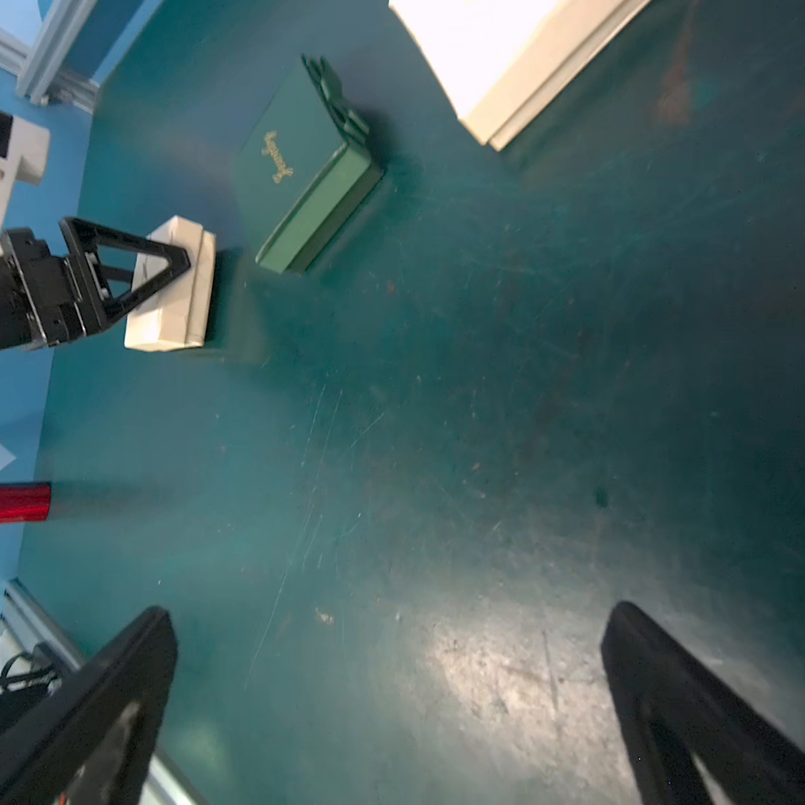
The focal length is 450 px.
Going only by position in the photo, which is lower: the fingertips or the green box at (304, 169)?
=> The fingertips.
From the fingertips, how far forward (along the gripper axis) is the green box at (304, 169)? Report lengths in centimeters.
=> 20.6 cm.
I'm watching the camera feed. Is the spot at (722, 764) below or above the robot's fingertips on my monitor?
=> Below.
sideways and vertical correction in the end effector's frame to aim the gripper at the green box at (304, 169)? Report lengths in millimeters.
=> 46 mm to the left, then 77 mm up.
